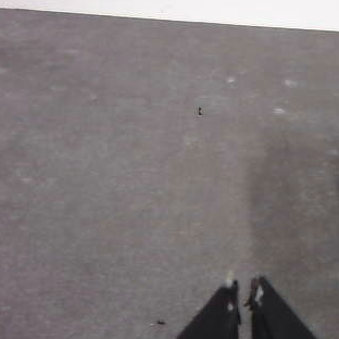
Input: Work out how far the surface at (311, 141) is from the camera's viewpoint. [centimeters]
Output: I'd estimate 41 cm.
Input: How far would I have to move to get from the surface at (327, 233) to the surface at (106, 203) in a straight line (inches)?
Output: About 6 in, straight-line.
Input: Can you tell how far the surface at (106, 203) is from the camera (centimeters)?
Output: Close to 34 cm.
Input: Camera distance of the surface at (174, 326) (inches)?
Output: 10 in or so.
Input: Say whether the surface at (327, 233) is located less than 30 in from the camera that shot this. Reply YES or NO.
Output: YES.
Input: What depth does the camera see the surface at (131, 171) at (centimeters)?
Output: About 37 cm.
